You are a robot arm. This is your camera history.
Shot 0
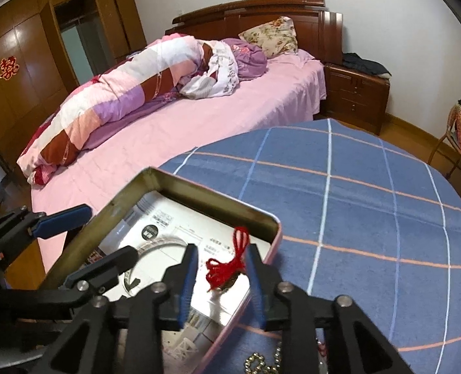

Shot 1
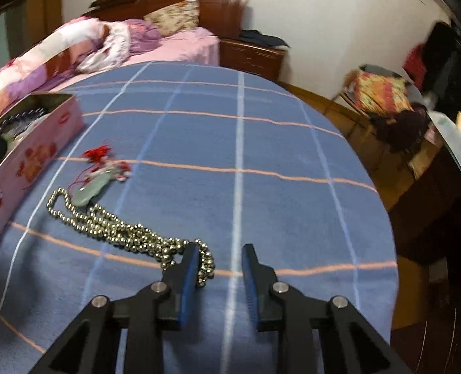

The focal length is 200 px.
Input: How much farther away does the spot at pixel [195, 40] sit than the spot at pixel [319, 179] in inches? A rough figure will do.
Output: 40
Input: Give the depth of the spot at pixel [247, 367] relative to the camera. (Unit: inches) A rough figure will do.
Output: 3
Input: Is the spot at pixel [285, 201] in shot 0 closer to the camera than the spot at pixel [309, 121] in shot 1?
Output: Yes.
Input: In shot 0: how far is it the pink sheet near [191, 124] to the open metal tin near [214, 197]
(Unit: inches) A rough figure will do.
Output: 22
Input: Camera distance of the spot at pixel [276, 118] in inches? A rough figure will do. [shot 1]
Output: 10
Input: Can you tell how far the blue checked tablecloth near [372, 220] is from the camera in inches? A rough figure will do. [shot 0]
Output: 7
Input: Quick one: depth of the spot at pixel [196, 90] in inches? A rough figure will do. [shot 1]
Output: 11
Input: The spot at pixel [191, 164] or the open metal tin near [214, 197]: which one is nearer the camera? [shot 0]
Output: open metal tin near [214, 197]
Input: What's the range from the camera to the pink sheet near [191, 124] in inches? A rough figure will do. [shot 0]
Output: 27
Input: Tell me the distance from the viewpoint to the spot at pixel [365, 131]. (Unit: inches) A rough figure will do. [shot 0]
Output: 52
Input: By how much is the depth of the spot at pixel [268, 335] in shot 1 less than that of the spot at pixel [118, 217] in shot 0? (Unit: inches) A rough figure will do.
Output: 4
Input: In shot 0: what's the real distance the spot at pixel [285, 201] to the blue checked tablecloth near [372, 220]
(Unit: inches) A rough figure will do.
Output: 4
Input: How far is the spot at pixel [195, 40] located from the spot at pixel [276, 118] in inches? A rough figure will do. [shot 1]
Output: 56
